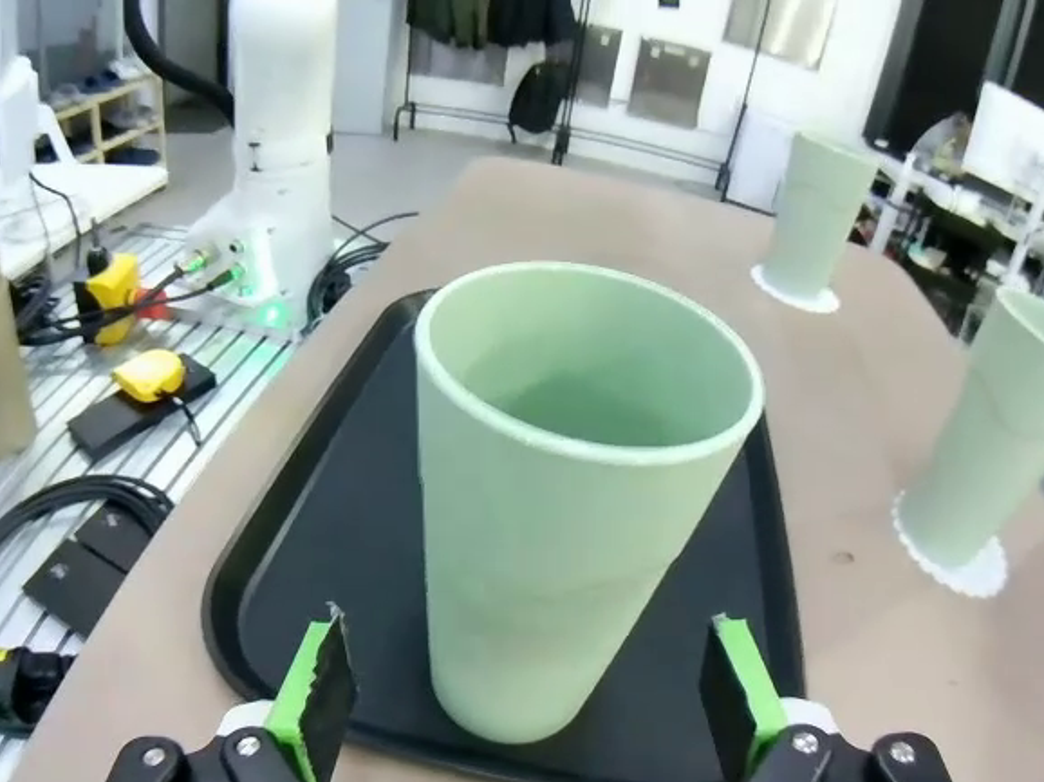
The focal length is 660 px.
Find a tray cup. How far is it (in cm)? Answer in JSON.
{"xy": [591, 401], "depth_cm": 21.3}
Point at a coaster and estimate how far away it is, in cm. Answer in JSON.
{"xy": [824, 302], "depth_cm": 59.7}
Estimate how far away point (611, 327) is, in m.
0.198
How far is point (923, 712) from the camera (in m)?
0.263
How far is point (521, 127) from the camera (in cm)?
348.5
